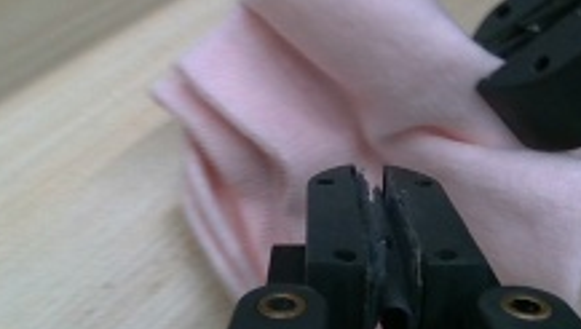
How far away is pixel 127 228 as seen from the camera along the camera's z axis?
0.138 meters

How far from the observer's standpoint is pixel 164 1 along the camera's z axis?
0.188m

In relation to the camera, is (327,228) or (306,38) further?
(306,38)

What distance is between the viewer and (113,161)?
0.488 ft

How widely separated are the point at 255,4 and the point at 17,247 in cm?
7.8

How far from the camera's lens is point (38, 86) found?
6.34 inches

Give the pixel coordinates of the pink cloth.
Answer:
[354,78]

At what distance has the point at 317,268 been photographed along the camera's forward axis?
67mm

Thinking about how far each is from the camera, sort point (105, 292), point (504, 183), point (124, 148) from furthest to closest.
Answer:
point (124, 148) → point (105, 292) → point (504, 183)

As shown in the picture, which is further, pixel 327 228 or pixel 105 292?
pixel 105 292

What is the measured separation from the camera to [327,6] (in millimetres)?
95

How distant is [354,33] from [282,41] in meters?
0.015

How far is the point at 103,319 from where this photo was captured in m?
0.124

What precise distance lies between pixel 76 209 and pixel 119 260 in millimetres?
18

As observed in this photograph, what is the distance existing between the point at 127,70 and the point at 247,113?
7.6 centimetres

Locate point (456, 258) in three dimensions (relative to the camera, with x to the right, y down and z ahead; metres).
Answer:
(0.020, 0.011, 0.068)

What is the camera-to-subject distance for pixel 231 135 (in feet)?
0.356

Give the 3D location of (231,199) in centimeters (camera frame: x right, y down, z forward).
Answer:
(-1.1, 0.7, 11.0)
